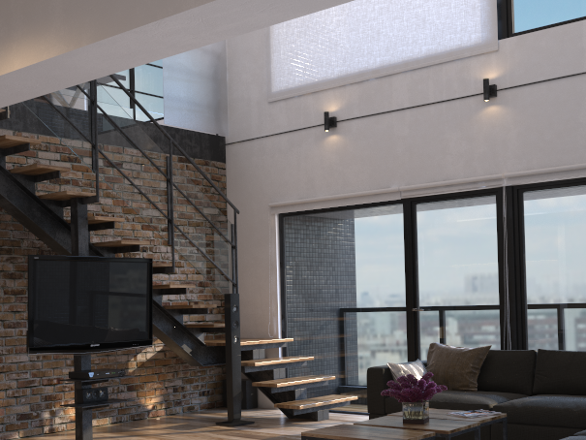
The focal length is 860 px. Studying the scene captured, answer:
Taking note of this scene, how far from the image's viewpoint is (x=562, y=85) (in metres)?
7.10

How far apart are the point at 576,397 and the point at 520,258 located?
63.7 inches

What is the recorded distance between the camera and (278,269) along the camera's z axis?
353 inches

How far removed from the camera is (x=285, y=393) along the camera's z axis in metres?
8.20

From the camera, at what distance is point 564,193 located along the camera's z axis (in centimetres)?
711

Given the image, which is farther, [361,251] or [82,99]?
[361,251]

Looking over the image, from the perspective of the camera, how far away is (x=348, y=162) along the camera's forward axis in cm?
844

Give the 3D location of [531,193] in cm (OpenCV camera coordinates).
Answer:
(201, -22, 729)

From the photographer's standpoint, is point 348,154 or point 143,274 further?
point 348,154

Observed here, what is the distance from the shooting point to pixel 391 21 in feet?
26.9

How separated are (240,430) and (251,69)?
3.96 meters

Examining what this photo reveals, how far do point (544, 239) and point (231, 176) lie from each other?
143 inches

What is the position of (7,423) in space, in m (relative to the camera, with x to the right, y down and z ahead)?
(-2.43, 1.72, 7.18)

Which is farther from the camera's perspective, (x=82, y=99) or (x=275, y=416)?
(x=275, y=416)

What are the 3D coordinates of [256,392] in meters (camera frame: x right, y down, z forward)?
(-0.39, 1.82, 8.99)

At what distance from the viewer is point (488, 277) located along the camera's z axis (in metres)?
7.49

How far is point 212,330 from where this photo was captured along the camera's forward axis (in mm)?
8207

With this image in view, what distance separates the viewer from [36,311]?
6423mm

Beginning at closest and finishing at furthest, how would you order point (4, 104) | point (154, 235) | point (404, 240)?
point (4, 104) < point (404, 240) < point (154, 235)

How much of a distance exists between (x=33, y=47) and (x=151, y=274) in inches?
139

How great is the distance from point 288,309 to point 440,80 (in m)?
2.79

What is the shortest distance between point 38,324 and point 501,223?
3914mm

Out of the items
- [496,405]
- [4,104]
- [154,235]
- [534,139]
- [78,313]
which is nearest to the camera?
[4,104]
